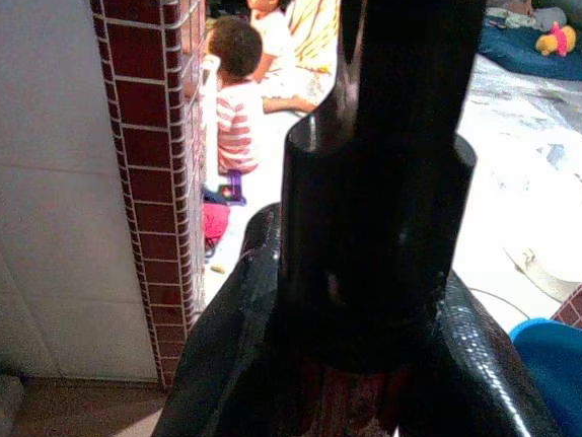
Please tell me the depth of the red shaft seen at (350, 426) as seen from the camera.
[A] 0.145m [B] 0.067m
B

Need to know the nearer one: the point at (60, 76) or the point at (567, 321).
[A] the point at (60, 76) [B] the point at (567, 321)
A

Work out how far the point at (6, 49) is from the camera's viewpoint.
[A] 0.229m [B] 0.381m
B

What's the depth to the point at (146, 113)?
[A] 0.420m [B] 0.218m
A

Looking at this photo, what's the depth of the point at (30, 390)?
[A] 0.548m [B] 0.789m [C] 1.136m
B

Checking: how far is the point at (433, 326) from my camera right now?
[A] 0.061m [B] 0.093m
A

